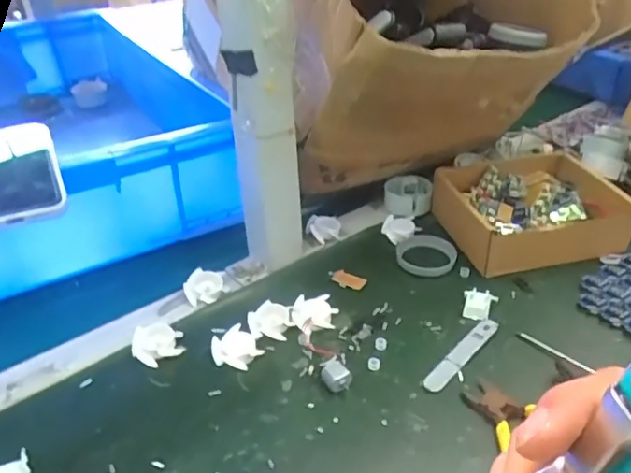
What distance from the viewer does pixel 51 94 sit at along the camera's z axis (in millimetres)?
968

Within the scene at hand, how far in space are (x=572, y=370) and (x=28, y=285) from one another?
19.01 inches

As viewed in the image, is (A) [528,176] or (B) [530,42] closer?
(B) [530,42]

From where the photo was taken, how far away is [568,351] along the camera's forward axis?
1.550ft

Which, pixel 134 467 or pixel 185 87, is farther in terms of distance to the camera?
pixel 185 87

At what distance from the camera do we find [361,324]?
509 mm

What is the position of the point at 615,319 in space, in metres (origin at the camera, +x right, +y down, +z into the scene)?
(0.263, 0.072, 0.502)

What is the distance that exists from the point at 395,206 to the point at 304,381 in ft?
0.879

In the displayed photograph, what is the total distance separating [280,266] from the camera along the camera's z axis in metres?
0.573

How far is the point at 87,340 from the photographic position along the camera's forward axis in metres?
0.505

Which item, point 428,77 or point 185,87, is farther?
point 185,87

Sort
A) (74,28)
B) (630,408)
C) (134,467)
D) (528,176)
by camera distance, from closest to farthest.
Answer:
(630,408) < (134,467) < (528,176) < (74,28)

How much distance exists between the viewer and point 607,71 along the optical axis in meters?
0.906

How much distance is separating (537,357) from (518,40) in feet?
1.087

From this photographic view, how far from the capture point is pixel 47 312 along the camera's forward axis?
58.0cm

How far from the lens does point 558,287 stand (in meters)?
0.552

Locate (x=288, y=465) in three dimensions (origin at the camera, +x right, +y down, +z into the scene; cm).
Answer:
(-1.8, 15.5, 39.4)

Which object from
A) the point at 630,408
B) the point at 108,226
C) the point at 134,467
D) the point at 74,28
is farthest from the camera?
the point at 74,28

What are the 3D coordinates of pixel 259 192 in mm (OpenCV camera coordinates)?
(-51, -40, 529)

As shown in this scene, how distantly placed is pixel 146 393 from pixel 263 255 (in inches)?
6.87

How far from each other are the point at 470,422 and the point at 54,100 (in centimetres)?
83.9

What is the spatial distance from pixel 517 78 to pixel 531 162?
0.458 feet

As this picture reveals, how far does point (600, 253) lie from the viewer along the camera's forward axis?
580 millimetres
